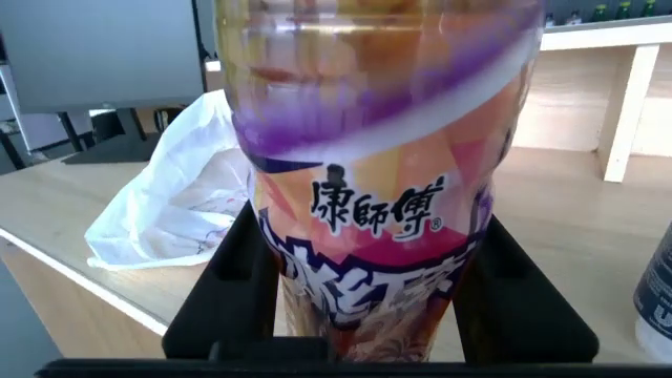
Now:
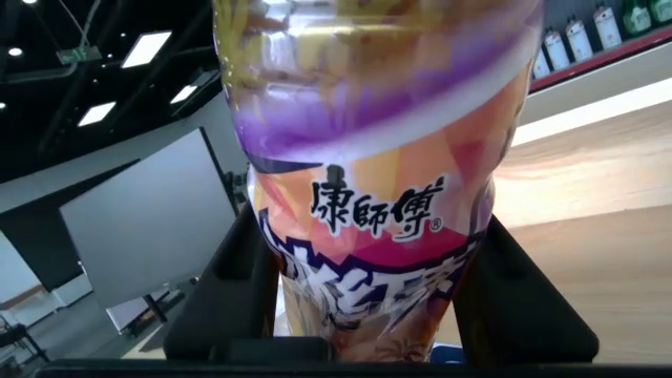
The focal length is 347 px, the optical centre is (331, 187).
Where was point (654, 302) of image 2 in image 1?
[503, 191]
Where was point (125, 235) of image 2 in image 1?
[67, 41]
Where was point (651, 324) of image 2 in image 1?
[495, 199]
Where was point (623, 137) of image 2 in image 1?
[535, 80]
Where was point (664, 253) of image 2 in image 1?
[523, 169]
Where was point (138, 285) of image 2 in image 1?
[68, 101]
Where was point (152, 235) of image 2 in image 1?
[99, 52]
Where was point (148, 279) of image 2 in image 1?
[84, 97]
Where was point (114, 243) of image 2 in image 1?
[53, 45]
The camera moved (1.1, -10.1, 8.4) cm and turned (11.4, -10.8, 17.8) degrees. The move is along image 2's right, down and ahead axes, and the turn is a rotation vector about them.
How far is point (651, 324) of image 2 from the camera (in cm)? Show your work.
Match in image 1: (495, 199)
Lens distortion: small
Without the rotation = (495, 199) rotated by (-11.4, 10.8, -17.8) degrees = (592, 205)
Parallax in y = 205 - 324 = -119 px
Pixels from centre = 205 - 187 = 18 px
Depth = (focal length × move down - pixels from centre × move ahead) / parallax = (347 × (-10.1) - 18 × 8.4) / (-119) = (-3504.7 - 151.2) / (-119) = -3655.9 / (-119) = 30.7 cm
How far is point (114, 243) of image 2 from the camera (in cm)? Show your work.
Match in image 1: (53, 45)
Lens distortion: small
Without the rotation = (53, 45) rotated by (-11.4, 10.8, -17.8) degrees = (139, 199)
Parallax in y = 199 - 243 = -44 px
Pixels from centre = 199 - 187 = 12 px
Depth = (focal length × move down - pixels from centre × move ahead) / parallax = (347 × (-10.1) - 12 × 8.4) / (-44) = (-3504.7 - 100.8) / (-44) = -3605.5 / (-44) = 81.9 cm
